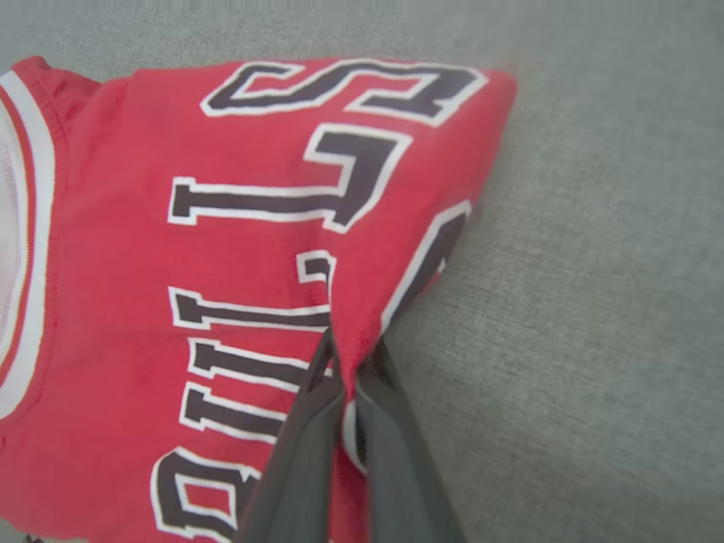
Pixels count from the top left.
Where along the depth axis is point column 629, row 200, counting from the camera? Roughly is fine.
Point column 629, row 200 sits about 4 inches away.
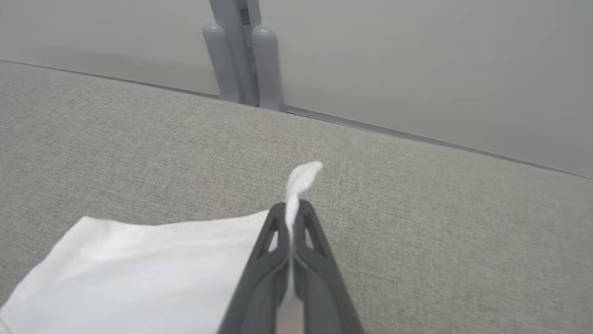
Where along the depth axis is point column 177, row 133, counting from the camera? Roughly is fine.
Point column 177, row 133 sits about 9 inches away.
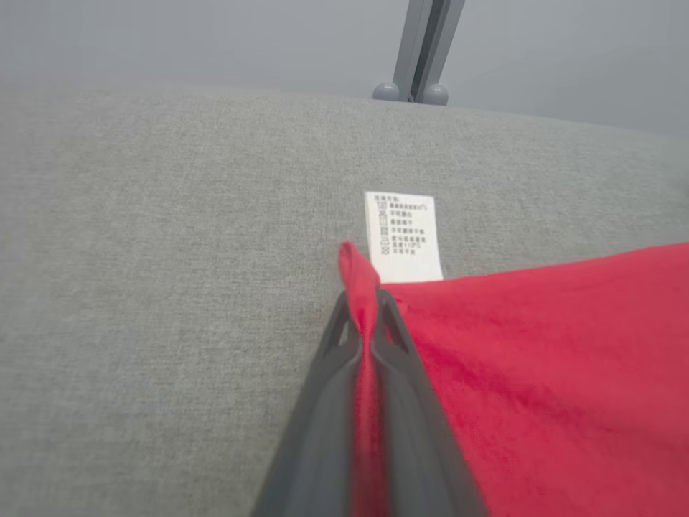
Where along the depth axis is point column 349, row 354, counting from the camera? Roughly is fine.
Point column 349, row 354 sits about 3 inches away.
